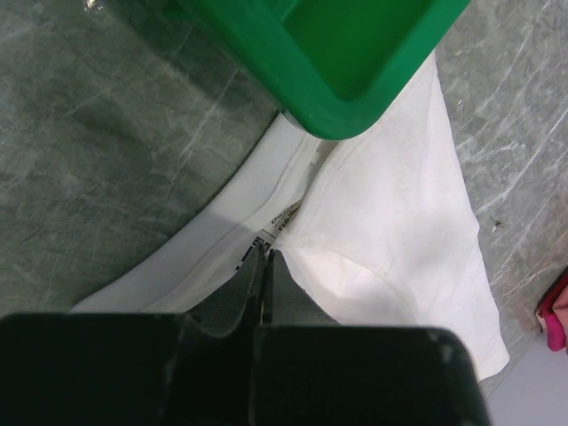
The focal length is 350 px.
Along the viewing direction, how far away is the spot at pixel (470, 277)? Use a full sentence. The spot at pixel (470, 277) appears at a camera distance of 35cm.
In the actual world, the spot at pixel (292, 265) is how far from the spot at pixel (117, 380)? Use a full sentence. The real-world distance between the spot at pixel (292, 265) and the spot at pixel (117, 380) is approximately 17cm.
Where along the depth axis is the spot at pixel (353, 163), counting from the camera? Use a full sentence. Along the camera's viewing axis, the spot at pixel (353, 163) is 18cm out.
